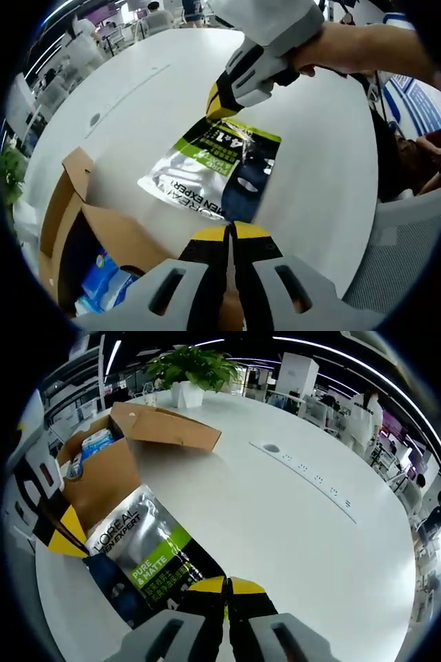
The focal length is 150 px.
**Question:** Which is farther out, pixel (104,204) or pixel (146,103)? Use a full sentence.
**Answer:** When pixel (104,204) and pixel (146,103) are compared by camera distance, the farther is pixel (146,103).

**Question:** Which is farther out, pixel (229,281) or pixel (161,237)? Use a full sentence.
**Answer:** When pixel (229,281) and pixel (161,237) are compared by camera distance, the farther is pixel (161,237).

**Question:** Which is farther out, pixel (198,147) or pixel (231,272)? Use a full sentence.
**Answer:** When pixel (198,147) and pixel (231,272) are compared by camera distance, the farther is pixel (198,147).

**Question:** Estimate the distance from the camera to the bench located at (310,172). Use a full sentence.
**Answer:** The range from the camera to the bench located at (310,172) is 17.9 cm.

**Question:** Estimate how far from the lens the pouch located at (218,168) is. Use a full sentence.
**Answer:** The z-distance from the camera to the pouch located at (218,168) is 17.1 cm.

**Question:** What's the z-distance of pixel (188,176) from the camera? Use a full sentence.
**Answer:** Along the camera's viewing axis, pixel (188,176) is 16.5 cm out.

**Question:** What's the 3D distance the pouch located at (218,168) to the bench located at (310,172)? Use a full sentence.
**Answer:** In the real scene, the pouch located at (218,168) and the bench located at (310,172) are separated by 12.5 cm, point to point.

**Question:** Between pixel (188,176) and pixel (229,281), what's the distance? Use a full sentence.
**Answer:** distance from pixel (188,176) to pixel (229,281) is roughly 13.1 cm

